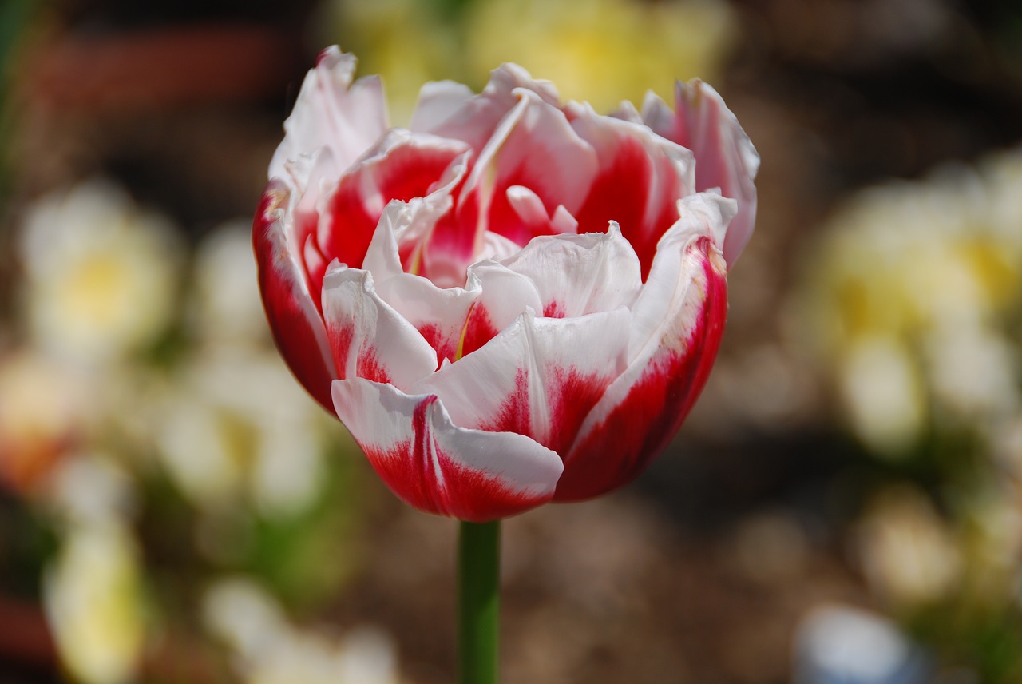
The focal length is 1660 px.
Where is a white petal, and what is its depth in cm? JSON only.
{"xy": [536, 375], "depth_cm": 22.8}
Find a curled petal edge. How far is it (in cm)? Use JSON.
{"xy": [445, 454], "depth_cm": 22.8}
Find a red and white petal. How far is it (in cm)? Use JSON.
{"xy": [658, 357], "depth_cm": 23.0}
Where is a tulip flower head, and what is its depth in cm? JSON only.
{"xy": [503, 280], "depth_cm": 23.0}
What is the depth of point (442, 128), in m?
0.260
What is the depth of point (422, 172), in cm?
25.6
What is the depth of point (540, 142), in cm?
25.3
